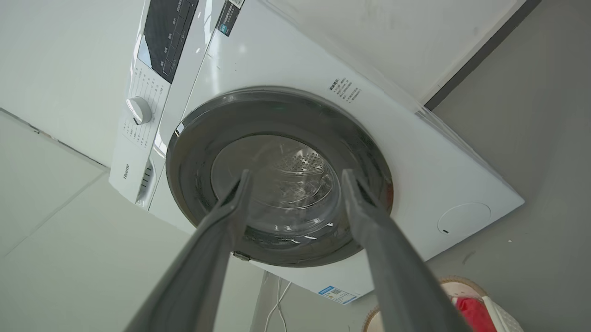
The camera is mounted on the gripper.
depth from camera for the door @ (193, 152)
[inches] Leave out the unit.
18.2
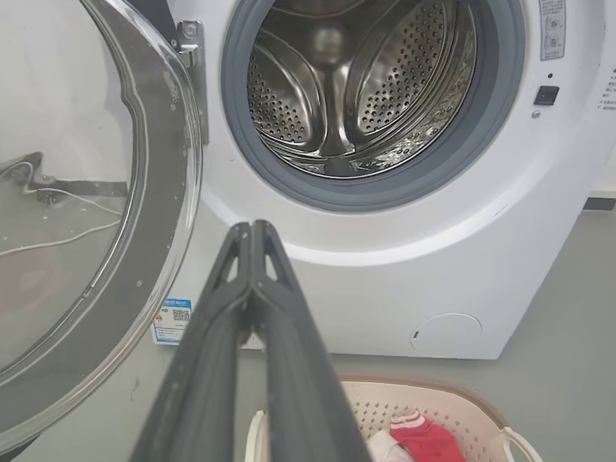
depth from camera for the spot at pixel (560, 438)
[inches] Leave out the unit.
25.1
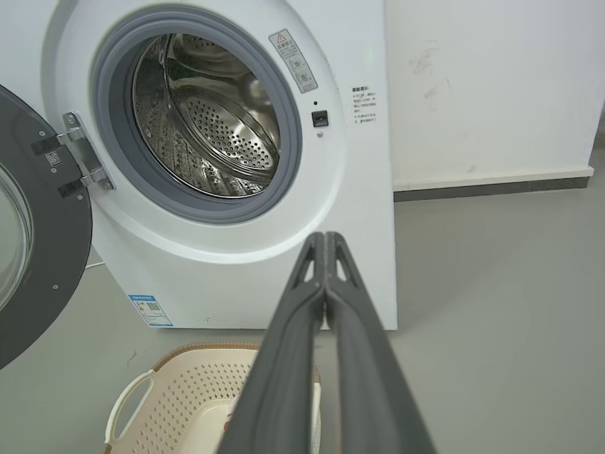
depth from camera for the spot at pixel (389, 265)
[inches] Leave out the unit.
21.7
